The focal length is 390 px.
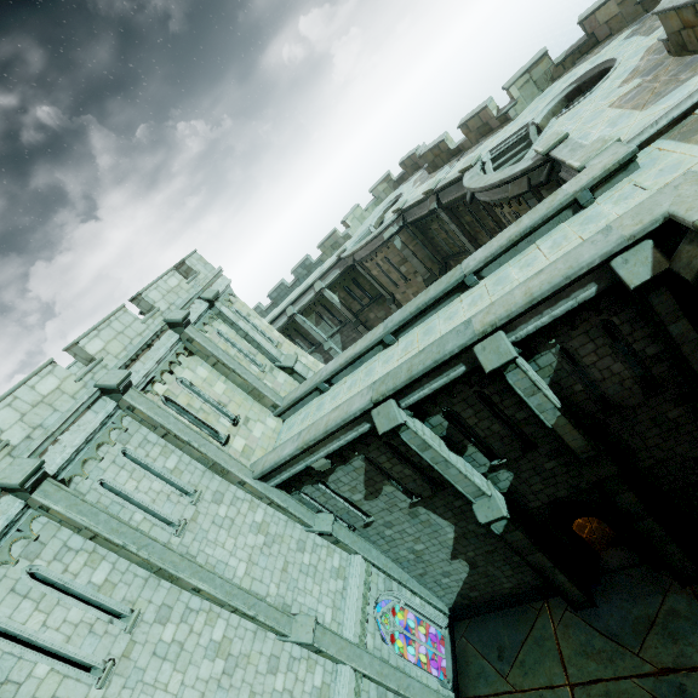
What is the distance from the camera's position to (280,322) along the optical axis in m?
34.5

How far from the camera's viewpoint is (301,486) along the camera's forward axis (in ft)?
43.2

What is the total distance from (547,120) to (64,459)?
21.8 meters

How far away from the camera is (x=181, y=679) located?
886cm

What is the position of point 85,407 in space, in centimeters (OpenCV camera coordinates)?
(-700, 156, 1031)

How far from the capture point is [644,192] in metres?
8.63

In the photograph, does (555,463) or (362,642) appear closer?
(555,463)

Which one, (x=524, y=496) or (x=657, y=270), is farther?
(x=524, y=496)

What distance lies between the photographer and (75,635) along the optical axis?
807cm

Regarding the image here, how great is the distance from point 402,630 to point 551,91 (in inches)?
938

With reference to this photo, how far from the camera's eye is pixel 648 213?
7091 millimetres

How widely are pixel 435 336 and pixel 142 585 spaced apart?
9789 mm

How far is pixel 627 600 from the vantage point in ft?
39.8

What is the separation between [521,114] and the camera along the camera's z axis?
1936cm

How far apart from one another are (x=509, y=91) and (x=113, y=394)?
72.4ft

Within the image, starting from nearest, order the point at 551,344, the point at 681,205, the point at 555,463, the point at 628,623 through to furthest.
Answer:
the point at 681,205 < the point at 551,344 < the point at 555,463 < the point at 628,623

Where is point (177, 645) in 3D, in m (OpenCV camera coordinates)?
(-4.03, 6.96, 9.18)

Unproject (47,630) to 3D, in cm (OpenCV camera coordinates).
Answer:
(-603, 564, 782)

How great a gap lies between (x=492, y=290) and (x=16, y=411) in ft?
40.3

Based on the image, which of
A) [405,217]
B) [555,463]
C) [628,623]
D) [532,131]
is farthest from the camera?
[405,217]

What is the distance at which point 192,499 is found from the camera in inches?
449

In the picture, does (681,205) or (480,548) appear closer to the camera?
(681,205)

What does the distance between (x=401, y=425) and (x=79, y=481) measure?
26.8ft
